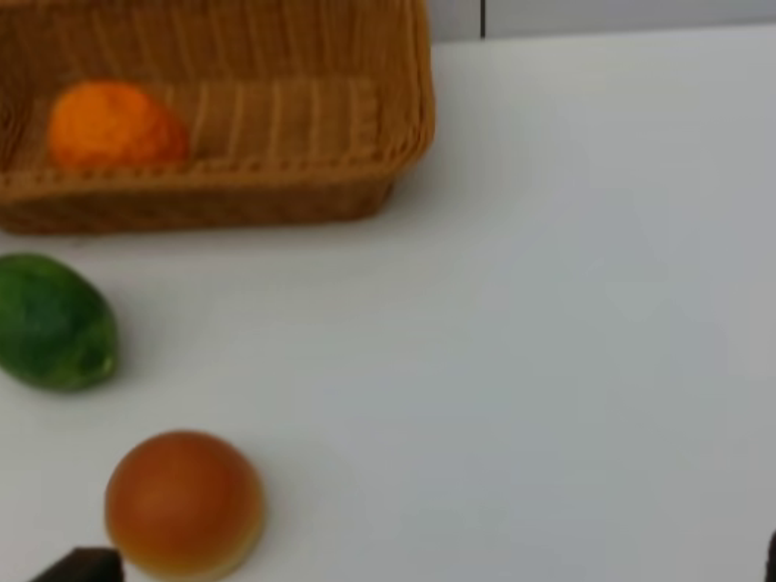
If this image were projected onto a see-through screen, is the red-orange peach-like fruit seen at (184,504) on the left or right for viewers behind the screen?
=> Right
If someone wants to set a spoon beside the green fruit seen at (40,322) on the same side as the gripper, which side, right or left, in the camera's view should they use?
=> Right
Suppose a pointer is wrongly resting on the green fruit seen at (40,322) instead of the red-orange peach-like fruit seen at (184,504). To fix it, should it slide right or left in the picture?
=> Right
Taking the top-left corner as the origin, which would have the maximum y pixel coordinate, the orange seen at (113,127) or the green fruit seen at (40,322)?
=> The green fruit
As seen from the camera, a string stretched from the gripper to the orange seen at (113,127) would run in which direction, right or left?
=> Left
